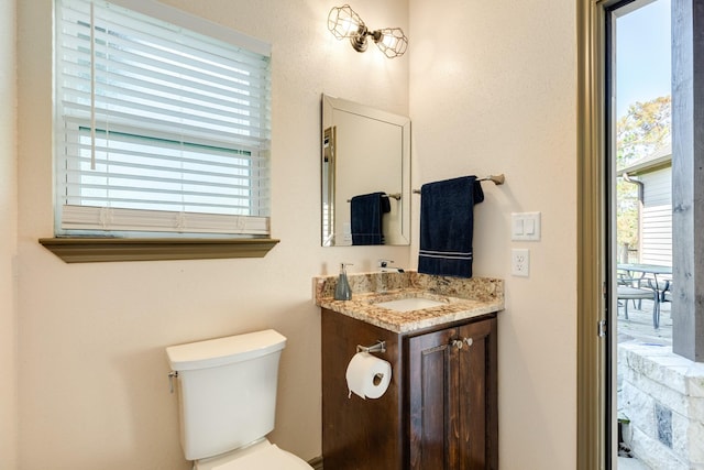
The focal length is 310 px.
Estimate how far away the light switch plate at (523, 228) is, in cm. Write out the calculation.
Opposite edges: (510, 226), (540, 226)
Real size ≈ 13.4 cm
Apparent size = 540 − 510 = 30 px
Distance from the camera = focal length × real size ÷ apparent size = 310 × 13.4 ÷ 30 = 138.5 cm
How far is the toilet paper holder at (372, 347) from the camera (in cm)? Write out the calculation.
Opposite edges: (356, 347), (385, 346)
Real size ≈ 11.5 cm
Apparent size = √((385 − 356)² + (347 − 346)²) = 29 px
Distance from the camera = focal length × real size ÷ apparent size = 310 × 11.5 ÷ 29 = 122.9 cm
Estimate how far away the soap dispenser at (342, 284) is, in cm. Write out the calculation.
Opposite edges: (344, 263), (341, 300)
Real size ≈ 18.9 cm
Apparent size = √((344 − 341)² + (300 − 263)²) = 37 px
Distance from the camera = focal length × real size ÷ apparent size = 310 × 18.9 ÷ 37 = 158.4 cm
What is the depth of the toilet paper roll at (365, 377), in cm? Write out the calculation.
Opposite edges: (364, 351), (364, 399)
Real size ≈ 17.6 cm
Apparent size = 399 − 351 = 48 px
Distance from the camera = focal length × real size ÷ apparent size = 310 × 17.6 ÷ 48 = 113.7 cm
